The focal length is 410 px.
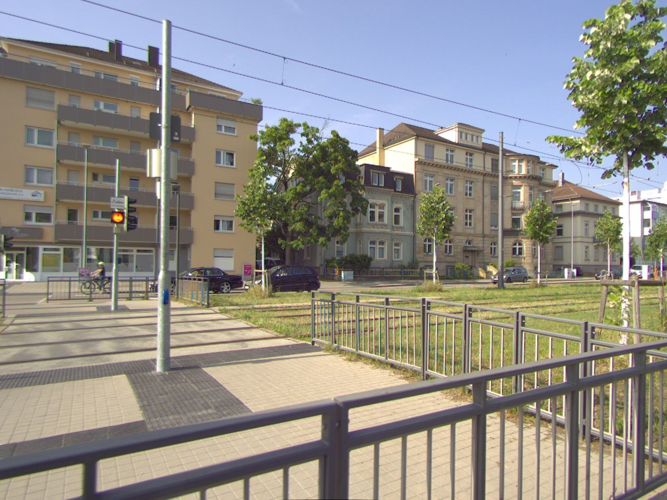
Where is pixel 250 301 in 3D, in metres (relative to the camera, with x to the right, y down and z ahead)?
(-2.93, 1.77, 14.53)

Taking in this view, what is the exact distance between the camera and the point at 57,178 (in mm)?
30592

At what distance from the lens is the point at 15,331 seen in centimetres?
856

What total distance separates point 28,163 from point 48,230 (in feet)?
15.7

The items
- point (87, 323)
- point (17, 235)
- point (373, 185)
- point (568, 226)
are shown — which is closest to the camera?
point (87, 323)

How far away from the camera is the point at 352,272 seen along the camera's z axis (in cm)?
4089

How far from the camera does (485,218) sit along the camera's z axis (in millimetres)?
55533

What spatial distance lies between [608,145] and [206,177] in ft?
107

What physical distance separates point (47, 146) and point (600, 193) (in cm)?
8225

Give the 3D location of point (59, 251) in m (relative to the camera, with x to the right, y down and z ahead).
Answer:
(-20.57, 0.08, 30.75)

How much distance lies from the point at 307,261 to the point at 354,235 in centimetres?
579

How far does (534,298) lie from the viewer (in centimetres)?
1783

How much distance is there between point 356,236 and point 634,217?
6461 centimetres

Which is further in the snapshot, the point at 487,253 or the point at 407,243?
the point at 487,253

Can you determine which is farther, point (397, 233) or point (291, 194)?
point (397, 233)

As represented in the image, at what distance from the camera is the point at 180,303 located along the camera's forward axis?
45.2 feet

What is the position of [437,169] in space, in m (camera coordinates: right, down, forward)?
(12.82, -9.60, 51.00)

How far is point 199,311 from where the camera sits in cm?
1213

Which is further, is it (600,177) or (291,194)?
(291,194)

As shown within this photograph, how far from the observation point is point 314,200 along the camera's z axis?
36870 mm

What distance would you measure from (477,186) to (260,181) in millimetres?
43801

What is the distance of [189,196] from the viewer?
111ft

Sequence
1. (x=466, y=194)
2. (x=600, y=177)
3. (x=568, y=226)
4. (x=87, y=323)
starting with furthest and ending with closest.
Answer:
1. (x=568, y=226)
2. (x=466, y=194)
3. (x=87, y=323)
4. (x=600, y=177)
